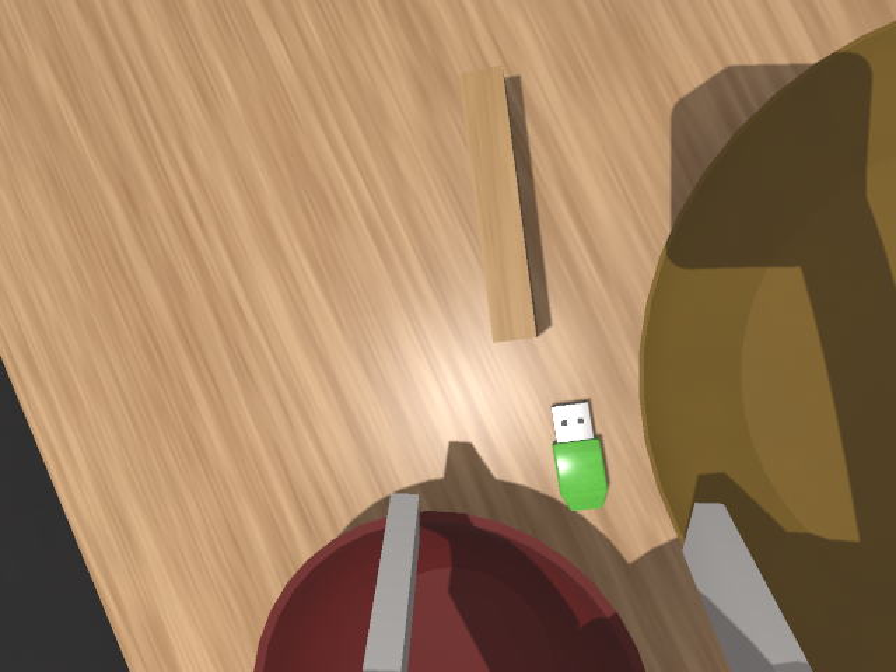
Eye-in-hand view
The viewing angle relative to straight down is 10°.
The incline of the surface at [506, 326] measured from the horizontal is 0°.
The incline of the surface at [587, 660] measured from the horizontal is 45°.
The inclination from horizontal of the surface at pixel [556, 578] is 56°.
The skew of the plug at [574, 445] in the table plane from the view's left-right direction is 81°.
